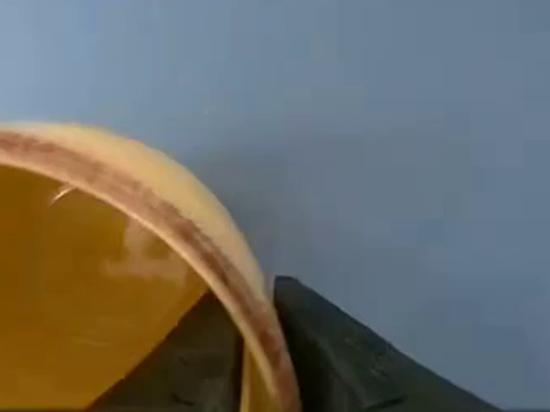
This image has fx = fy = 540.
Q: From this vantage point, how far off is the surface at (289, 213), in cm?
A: 16.5 cm.
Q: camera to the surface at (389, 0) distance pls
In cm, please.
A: 16.2 cm.
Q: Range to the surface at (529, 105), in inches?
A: 6.3 in.
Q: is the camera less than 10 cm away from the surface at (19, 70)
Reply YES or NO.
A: NO.
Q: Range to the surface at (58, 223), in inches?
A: 5.4 in.
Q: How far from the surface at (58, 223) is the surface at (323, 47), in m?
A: 0.092 m.
